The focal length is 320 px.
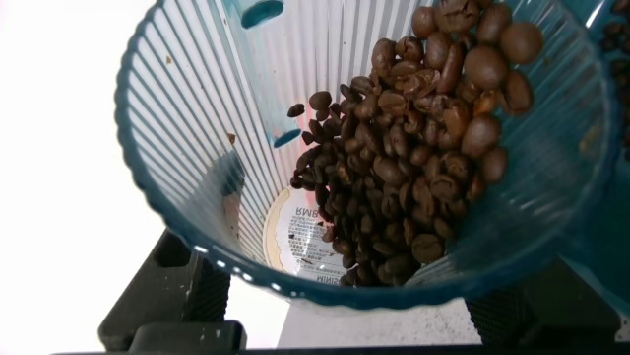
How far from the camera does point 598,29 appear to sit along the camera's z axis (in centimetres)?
17.1

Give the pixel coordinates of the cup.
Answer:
[187, 157]
